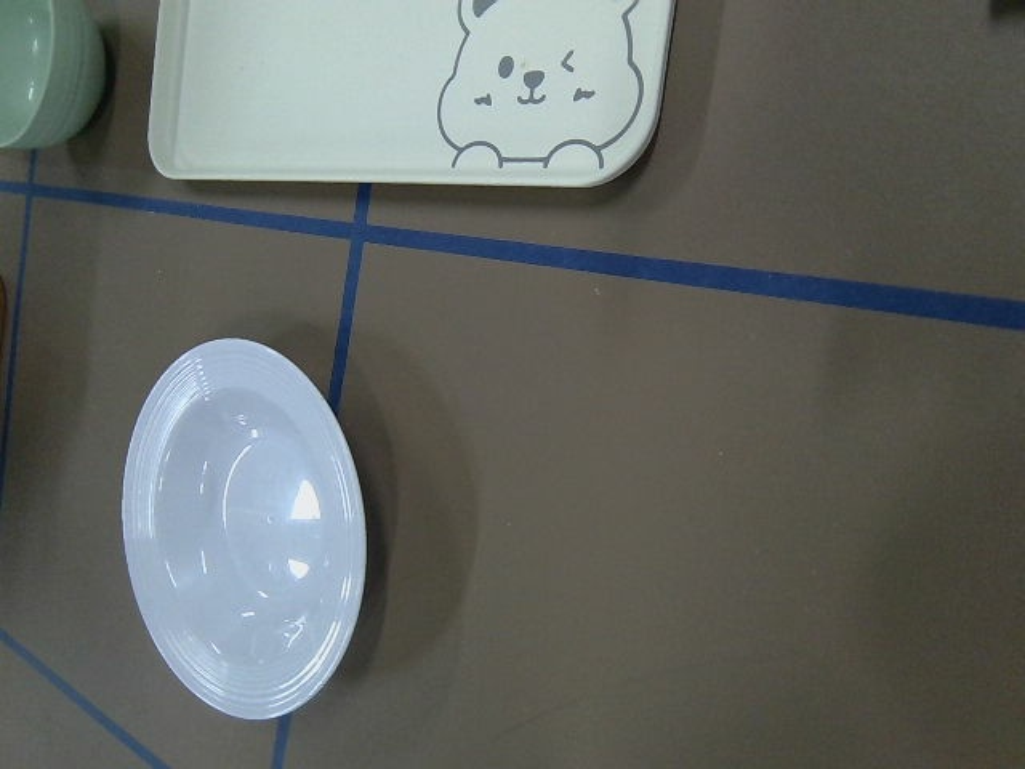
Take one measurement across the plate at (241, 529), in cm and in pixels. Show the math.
True size ~ 22.0 cm
Opposite edges: (230, 338), (257, 720)
Apparent size = sqrt((257 - 230)**2 + (720 - 338)**2) = 383 px
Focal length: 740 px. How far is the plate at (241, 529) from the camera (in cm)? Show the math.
Depth = focal length * true size / apparent size = 740 * 22.0 / 383 = 42.5 cm
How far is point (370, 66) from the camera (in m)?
0.42
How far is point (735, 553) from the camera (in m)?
0.31
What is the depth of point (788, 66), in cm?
29.7
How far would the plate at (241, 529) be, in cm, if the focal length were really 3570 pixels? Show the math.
Depth = focal length * true size / apparent size = 3570 * 22.0 / 383 = 205.1 cm
